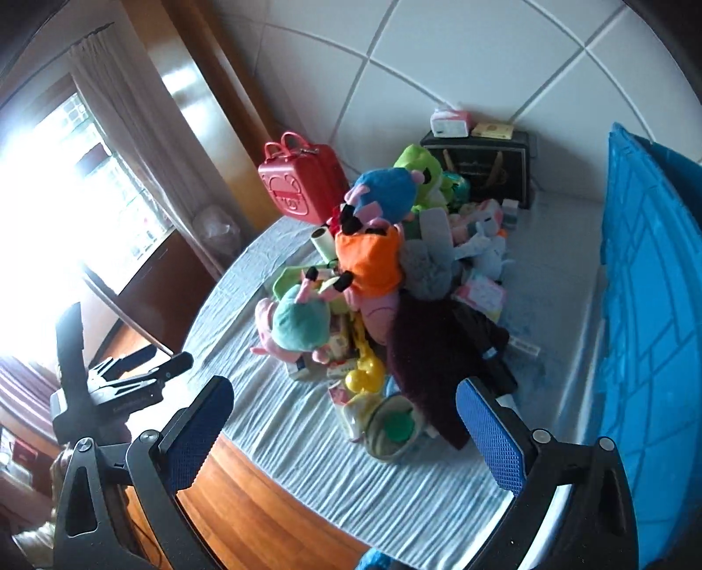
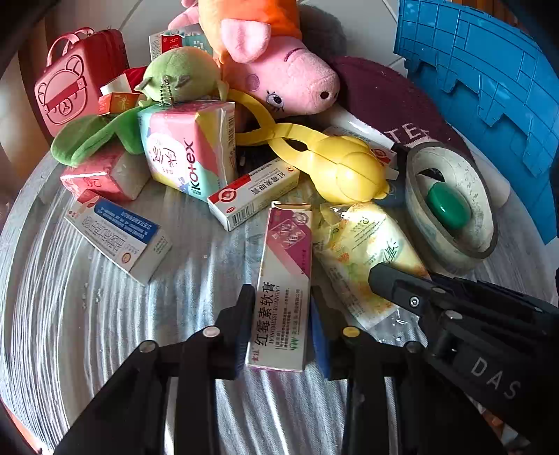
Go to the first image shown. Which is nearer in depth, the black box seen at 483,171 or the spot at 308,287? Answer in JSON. {"estimate": "spot at 308,287"}
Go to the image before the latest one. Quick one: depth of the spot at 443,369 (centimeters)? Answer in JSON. {"estimate_cm": 33.1}
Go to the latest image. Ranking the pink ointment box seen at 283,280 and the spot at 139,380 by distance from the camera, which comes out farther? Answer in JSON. {"estimate": "pink ointment box seen at 283,280"}
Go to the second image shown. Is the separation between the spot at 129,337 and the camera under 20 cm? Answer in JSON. {"estimate": true}
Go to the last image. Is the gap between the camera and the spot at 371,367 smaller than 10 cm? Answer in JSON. {"estimate": true}
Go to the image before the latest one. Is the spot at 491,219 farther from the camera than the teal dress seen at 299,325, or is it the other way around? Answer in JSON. {"estimate": "spot at 491,219"}
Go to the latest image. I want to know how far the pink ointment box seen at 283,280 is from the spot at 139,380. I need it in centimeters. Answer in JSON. {"estimate_cm": 8.3}
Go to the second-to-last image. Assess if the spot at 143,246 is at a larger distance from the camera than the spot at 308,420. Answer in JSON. {"estimate": true}
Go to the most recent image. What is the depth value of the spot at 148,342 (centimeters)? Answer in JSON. {"estimate_cm": 6.4}
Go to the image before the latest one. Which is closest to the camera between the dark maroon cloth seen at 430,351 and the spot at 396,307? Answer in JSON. {"estimate": "dark maroon cloth seen at 430,351"}
